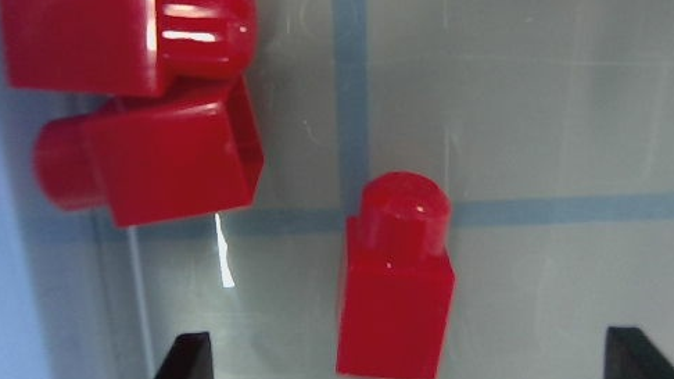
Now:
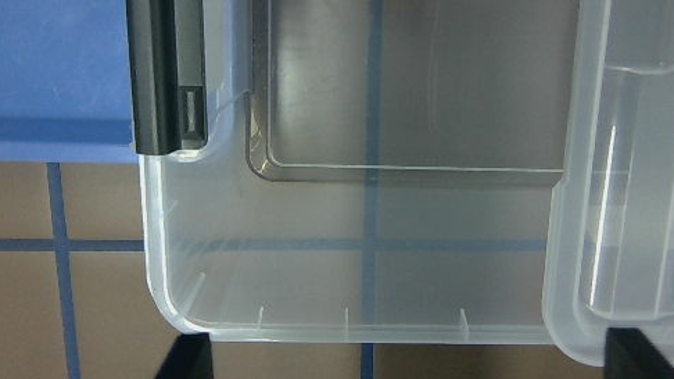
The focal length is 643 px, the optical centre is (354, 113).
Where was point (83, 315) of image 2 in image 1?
out of view
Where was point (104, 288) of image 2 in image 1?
out of view
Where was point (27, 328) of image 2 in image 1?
out of view
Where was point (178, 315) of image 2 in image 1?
out of view
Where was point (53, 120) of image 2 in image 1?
out of view
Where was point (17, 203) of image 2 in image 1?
out of view
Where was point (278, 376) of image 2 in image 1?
out of view
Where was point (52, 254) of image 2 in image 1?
out of view
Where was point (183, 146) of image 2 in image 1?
out of view
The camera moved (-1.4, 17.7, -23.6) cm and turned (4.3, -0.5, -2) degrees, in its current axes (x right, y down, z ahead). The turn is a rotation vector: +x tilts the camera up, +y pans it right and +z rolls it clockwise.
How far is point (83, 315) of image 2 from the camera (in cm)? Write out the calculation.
Match in image 1: out of view, so can't triangulate
Depth ≈ 51.9 cm
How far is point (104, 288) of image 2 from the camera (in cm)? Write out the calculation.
Match in image 1: out of view, so can't triangulate
Depth ≈ 51.3 cm
